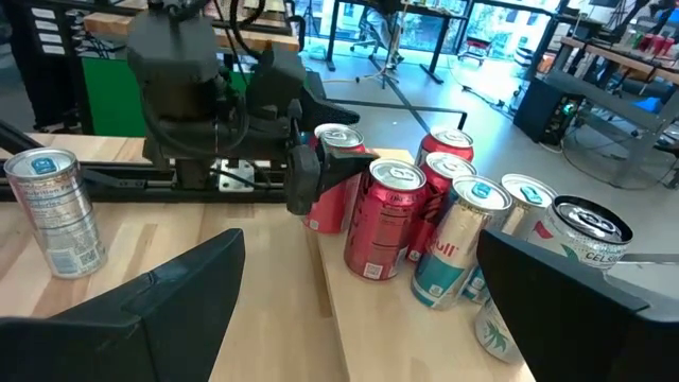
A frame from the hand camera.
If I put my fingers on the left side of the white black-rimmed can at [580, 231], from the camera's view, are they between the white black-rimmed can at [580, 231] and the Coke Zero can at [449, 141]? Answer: yes
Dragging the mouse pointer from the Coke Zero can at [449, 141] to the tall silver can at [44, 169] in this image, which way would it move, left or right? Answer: left
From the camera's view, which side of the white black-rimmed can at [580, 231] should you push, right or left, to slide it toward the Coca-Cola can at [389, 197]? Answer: right
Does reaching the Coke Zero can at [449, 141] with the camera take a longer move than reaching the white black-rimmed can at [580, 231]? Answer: yes
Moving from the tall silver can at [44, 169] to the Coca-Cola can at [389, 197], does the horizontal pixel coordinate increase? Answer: yes
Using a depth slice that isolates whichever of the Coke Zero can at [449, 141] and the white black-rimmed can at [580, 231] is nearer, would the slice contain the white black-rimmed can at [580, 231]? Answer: yes
